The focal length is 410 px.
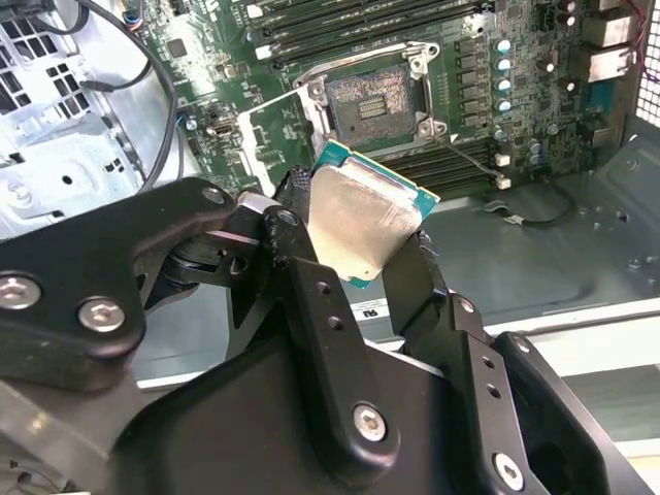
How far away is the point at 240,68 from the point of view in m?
0.28

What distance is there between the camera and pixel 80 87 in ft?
0.98

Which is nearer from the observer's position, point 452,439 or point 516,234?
point 452,439

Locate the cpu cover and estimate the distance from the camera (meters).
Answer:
(276, 126), 0.308 meters

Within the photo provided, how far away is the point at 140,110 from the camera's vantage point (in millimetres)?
316

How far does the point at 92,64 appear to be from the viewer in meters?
0.30

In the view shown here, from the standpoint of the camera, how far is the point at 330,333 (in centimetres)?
7.6

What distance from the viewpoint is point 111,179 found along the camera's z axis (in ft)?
0.80

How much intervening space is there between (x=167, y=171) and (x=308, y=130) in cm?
13.0

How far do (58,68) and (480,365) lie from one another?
12.94 inches

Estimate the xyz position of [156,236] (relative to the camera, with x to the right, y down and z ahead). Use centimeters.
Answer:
(-3.4, -0.2, 8.1)

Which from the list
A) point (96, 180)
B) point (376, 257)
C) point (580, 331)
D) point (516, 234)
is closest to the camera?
point (376, 257)

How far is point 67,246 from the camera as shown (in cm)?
6.8

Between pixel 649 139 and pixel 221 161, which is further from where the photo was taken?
pixel 221 161

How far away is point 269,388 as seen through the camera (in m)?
0.07

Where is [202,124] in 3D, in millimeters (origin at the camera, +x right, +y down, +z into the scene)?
(-94, -92, 308)

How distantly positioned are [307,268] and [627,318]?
203 mm

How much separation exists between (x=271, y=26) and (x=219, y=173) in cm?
12.0
